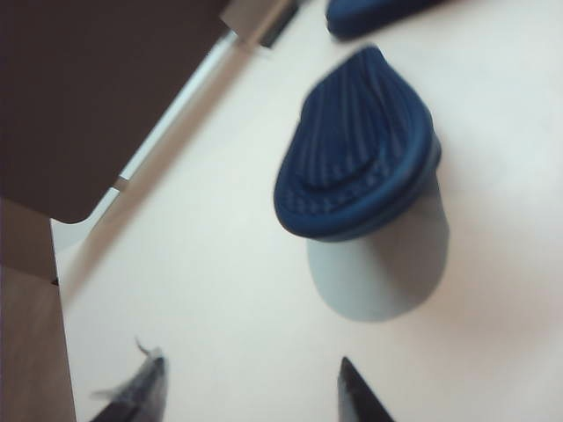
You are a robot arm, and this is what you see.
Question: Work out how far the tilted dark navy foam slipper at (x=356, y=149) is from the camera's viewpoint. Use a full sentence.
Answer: From where the picture was taken, the tilted dark navy foam slipper at (x=356, y=149) is about 9.1 inches away.

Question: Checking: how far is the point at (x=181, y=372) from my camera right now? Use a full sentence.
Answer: From the viewpoint of this photo, the point at (x=181, y=372) is 15.4 inches away.

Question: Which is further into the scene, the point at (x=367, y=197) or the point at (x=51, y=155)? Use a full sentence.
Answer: Of the two, the point at (x=367, y=197) and the point at (x=51, y=155), the farther is the point at (x=51, y=155).

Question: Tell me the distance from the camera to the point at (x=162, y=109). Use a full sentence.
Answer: The camera is separated from the point at (x=162, y=109) by 26.1 inches.

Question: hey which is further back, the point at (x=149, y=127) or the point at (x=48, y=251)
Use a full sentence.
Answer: Looking at the point at (x=149, y=127) and the point at (x=48, y=251), the one further back is the point at (x=48, y=251).

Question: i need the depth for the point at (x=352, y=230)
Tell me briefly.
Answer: The depth at the point at (x=352, y=230) is 8.0 inches.

